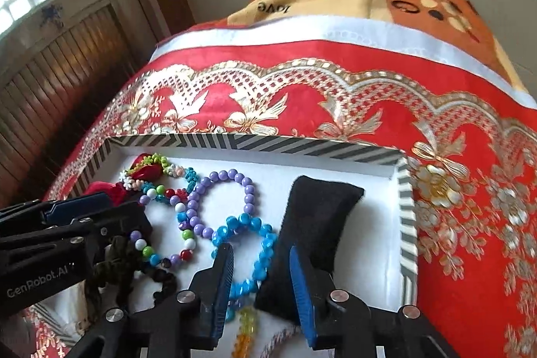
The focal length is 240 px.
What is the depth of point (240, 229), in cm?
18.8
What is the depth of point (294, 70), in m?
0.261
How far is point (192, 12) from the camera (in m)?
0.592
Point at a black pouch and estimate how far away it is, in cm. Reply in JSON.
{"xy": [313, 221], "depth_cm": 15.0}
